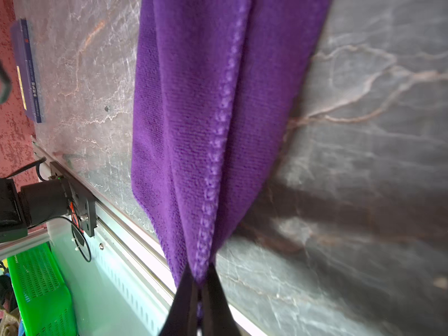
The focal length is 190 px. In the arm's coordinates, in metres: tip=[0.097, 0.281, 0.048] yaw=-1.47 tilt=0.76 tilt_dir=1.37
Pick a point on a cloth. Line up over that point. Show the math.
Cloth: at (214, 159)
Spot straight below the gripper: (239, 236)
Error right in the picture ≈ 0.000 m
Error up in the picture ≈ 0.053 m
Picture right, in the arm's axes = (cos(yaw), sin(yaw)) = (cos(-1.47), sin(-1.47)) = (0.101, -0.995)
Picture up, in the arm's axes = (-sin(yaw), cos(yaw)) = (0.995, 0.101)
Move = error right * picture right + error up * picture up = 0.000 * (0.101, -0.995) + 0.053 * (0.995, 0.101) = (0.053, 0.005) m
Goal = tip + move = (0.097, 0.281) + (0.053, 0.005) = (0.150, 0.286) m
Length of the move = sqrt(0.053^2 + 0.005^2) = 0.053 m
Already lined up (within 0.02 m)? 0.053 >= 0.02, so no
